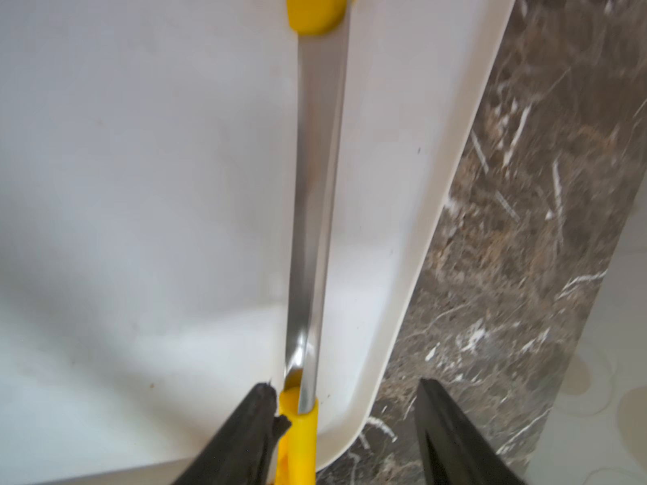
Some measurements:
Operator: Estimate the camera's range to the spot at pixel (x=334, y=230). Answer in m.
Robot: That's 0.132 metres.
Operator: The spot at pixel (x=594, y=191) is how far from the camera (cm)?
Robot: Looks like 22.9 centimetres.
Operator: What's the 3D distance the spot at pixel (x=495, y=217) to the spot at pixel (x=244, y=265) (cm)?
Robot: It's about 16.9 centimetres.
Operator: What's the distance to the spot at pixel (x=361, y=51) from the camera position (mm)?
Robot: The spot at pixel (x=361, y=51) sits about 114 millimetres away.
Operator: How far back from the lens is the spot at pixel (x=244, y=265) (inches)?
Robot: I'd say 4.7 inches.
